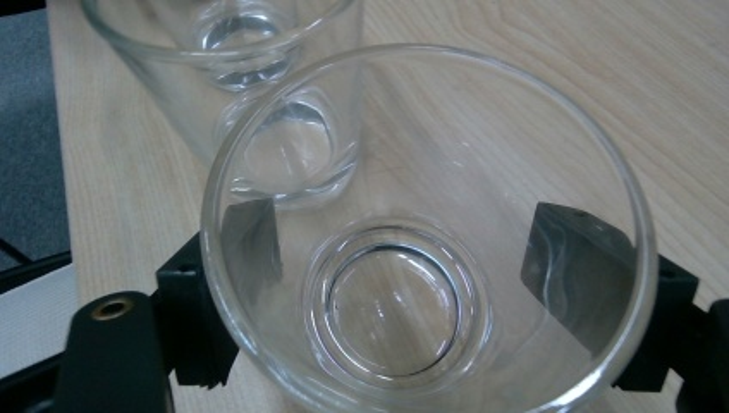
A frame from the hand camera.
How far is pixel [153, 228] from me, looking through this camera?
=> about 6.0 inches
Which sits in front relative to the camera, pixel [31, 59] or pixel [215, 55]?
=> pixel [215, 55]
Distance of pixel [189, 357] from the lens?
=> about 2.7 inches
Need to know if pixel [33, 293] is further from the camera than pixel [451, 279].
=> yes
Depth estimate for pixel [710, 295], please.
=> about 5.4 inches
